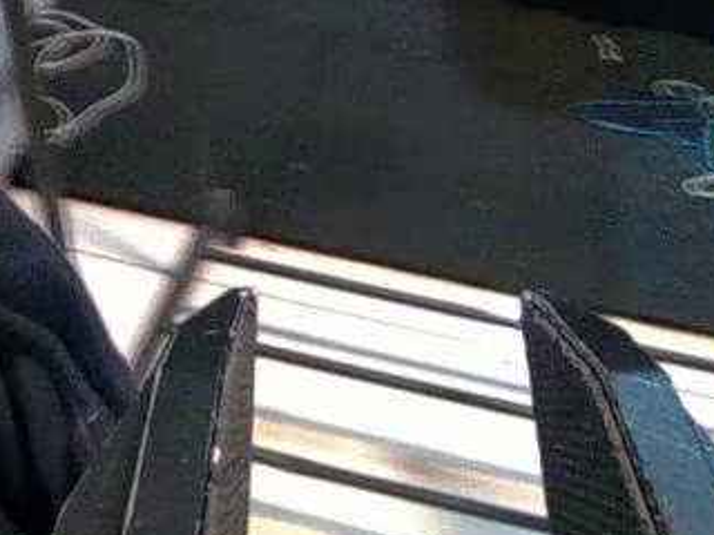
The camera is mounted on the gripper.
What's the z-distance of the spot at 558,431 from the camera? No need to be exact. ~4 in
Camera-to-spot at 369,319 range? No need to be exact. ~44 in
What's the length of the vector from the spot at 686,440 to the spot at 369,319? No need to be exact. ~40 in
